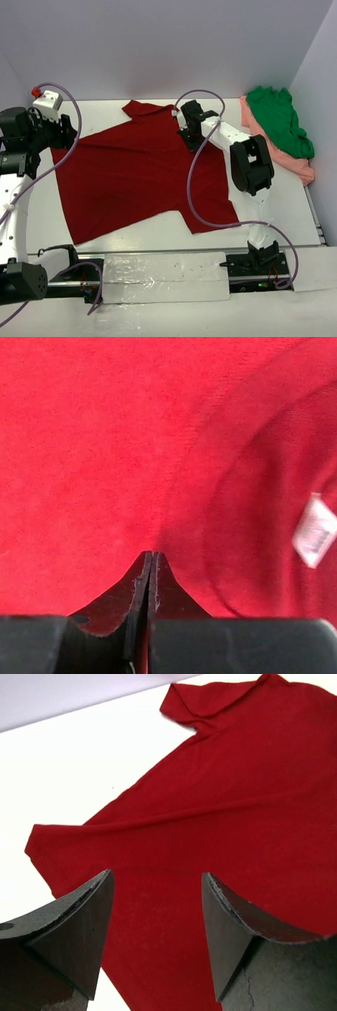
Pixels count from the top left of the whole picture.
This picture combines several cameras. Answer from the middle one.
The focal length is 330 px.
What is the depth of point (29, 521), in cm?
15.0
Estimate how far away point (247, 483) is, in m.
0.15
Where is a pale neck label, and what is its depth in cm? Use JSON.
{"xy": [317, 531], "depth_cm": 15.0}
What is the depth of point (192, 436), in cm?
13.4
